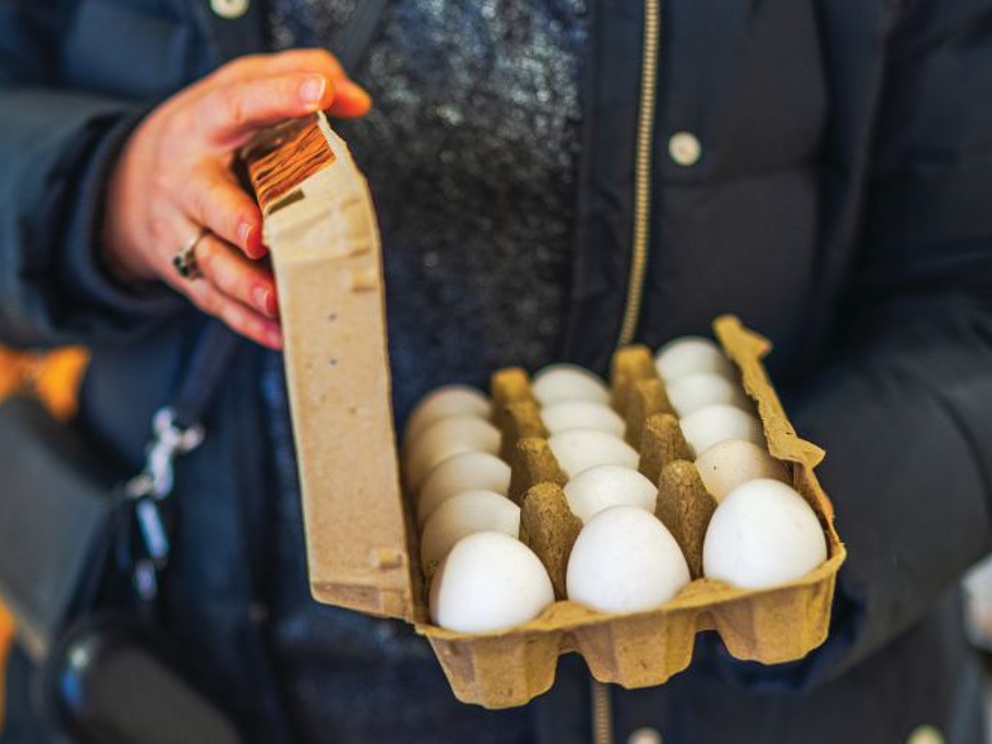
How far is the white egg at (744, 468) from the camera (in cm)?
84.2
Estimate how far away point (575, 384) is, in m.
0.970
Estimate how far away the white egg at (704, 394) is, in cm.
93.2
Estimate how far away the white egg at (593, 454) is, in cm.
88.4
